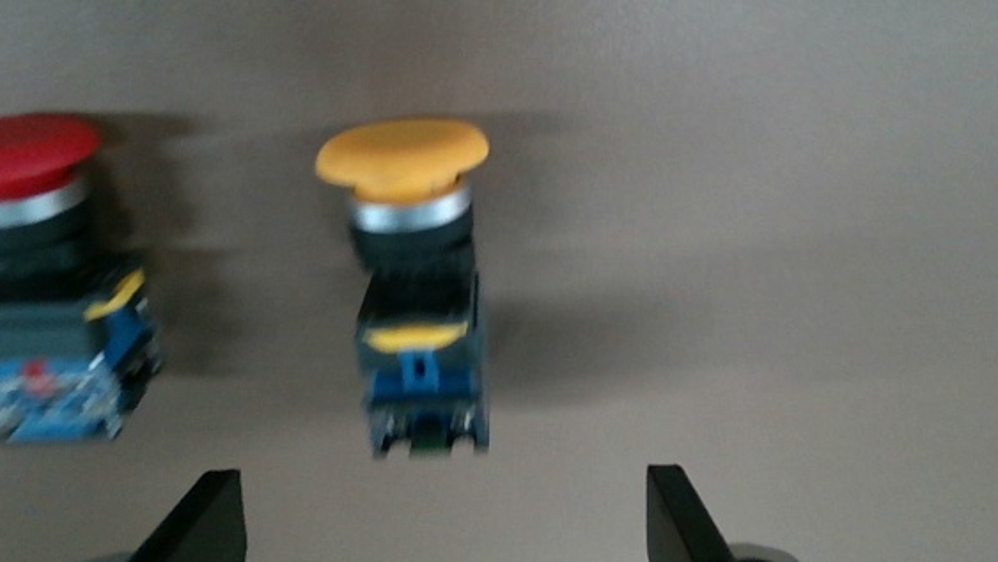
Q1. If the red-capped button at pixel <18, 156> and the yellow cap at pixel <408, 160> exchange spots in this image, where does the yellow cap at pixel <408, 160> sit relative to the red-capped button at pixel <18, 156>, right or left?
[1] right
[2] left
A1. [2] left

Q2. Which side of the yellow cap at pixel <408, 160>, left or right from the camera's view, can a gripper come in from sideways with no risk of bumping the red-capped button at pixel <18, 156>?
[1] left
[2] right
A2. [2] right

